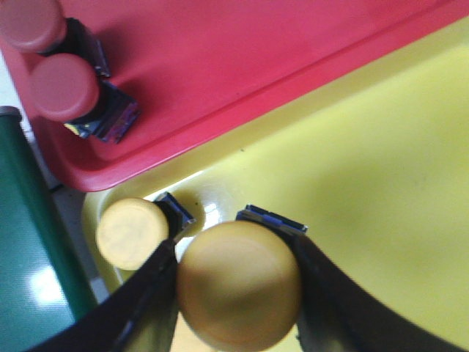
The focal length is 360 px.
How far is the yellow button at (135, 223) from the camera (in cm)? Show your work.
Real span ≈ 3.8 cm
Edge pixels: (104, 258), (154, 204)
Apparent span = √((154 - 104)² + (258 - 204)²) = 74 px
Depth = focal length × real span / apparent span = 360 × 3.8 / 74 = 18.5 cm
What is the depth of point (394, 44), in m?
0.24
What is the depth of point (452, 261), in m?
0.25
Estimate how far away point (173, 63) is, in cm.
27.9
